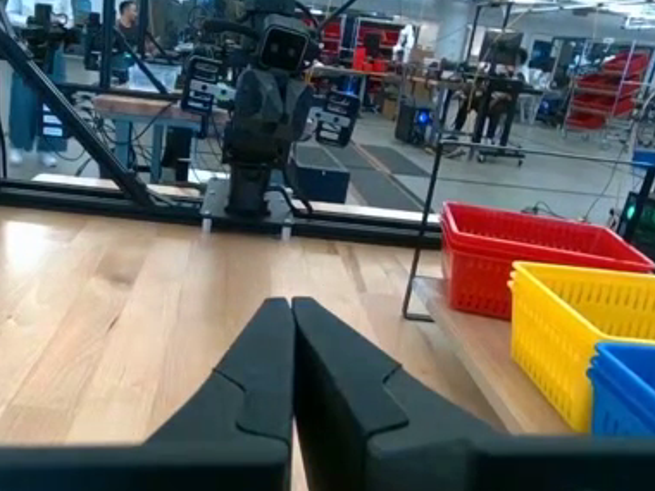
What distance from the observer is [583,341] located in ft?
1.123

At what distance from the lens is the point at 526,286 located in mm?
402

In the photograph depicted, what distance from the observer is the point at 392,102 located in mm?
6018

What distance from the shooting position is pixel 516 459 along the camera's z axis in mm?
40

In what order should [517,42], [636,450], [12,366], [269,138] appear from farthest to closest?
[517,42]
[269,138]
[12,366]
[636,450]

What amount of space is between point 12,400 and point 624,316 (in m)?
0.441

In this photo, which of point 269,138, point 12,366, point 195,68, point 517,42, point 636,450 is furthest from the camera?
point 517,42

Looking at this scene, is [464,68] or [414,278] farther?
[464,68]

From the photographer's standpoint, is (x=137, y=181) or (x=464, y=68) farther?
(x=464, y=68)

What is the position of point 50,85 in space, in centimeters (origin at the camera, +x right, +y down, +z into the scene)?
(-36.9, -21.5, 69.2)

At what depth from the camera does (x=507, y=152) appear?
5.714m

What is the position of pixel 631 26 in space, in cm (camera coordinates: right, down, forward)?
(265.8, -194.2, 530.9)

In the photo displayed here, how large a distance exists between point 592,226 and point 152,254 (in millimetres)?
452

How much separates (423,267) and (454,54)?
5286mm

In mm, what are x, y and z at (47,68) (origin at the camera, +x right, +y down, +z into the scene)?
(-1159, -738, 2145)

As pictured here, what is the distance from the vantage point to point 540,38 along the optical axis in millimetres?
5458

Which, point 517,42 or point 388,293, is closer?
point 388,293

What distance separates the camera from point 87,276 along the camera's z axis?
551mm

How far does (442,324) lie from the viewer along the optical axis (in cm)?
50.3

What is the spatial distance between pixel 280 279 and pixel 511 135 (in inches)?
228.76

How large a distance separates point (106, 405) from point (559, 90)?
585.3 cm

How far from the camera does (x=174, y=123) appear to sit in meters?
2.097

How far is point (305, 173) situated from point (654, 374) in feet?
7.974
